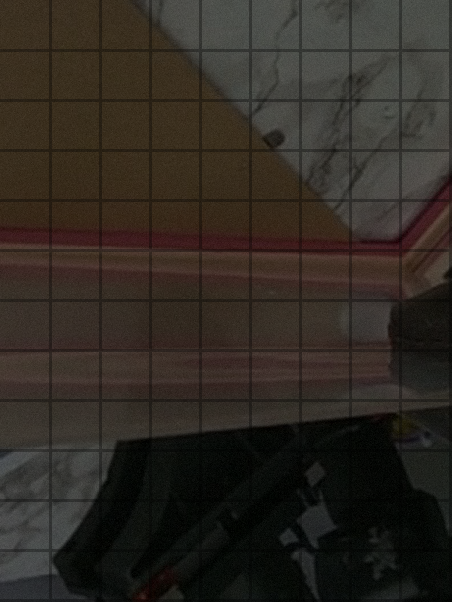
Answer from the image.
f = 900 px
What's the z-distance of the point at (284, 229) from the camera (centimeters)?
41.6
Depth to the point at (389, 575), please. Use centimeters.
55.6
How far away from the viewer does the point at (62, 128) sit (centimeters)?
31.9
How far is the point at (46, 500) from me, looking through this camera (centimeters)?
60.7
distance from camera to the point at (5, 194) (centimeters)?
33.9
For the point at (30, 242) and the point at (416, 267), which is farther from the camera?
point at (416, 267)
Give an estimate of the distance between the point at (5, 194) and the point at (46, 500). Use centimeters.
32.1
